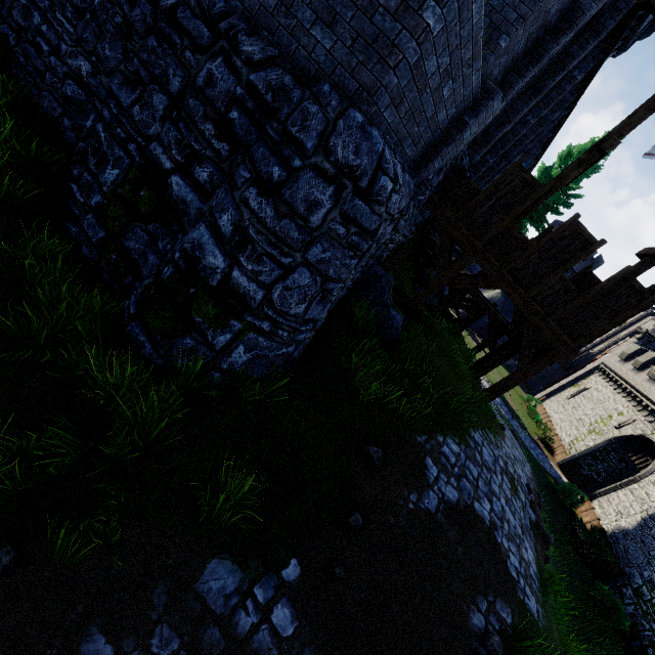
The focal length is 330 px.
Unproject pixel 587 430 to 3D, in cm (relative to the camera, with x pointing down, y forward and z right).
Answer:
(894, 2847, 2264)

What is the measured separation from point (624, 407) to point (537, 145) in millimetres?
23007

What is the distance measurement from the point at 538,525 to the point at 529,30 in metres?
11.7

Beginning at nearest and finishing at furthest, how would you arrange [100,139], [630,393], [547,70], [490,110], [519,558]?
[100,139] → [519,558] → [490,110] → [547,70] → [630,393]

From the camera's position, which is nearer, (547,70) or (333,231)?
(333,231)

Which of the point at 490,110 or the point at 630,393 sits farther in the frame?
the point at 630,393

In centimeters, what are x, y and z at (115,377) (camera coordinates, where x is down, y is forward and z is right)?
(65, 427, -277)

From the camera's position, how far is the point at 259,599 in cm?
363

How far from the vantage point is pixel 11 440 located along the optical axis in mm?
3391

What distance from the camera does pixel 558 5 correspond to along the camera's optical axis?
752 centimetres

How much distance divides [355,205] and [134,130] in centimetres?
396

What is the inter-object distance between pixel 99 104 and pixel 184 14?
2.07 meters

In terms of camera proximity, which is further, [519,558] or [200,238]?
[519,558]

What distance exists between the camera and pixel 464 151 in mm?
9867

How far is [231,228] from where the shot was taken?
14.3 ft

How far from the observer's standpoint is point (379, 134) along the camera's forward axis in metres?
4.74

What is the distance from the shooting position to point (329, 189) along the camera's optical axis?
13.7ft

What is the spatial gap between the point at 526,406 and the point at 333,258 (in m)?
38.3

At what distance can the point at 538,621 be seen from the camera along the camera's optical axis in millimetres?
5598

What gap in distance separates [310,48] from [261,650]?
7215 millimetres

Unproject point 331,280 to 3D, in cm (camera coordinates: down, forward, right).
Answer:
(-70, 490, 5)

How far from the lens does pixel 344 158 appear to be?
4098 mm

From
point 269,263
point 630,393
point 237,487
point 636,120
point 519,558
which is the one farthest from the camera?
point 630,393
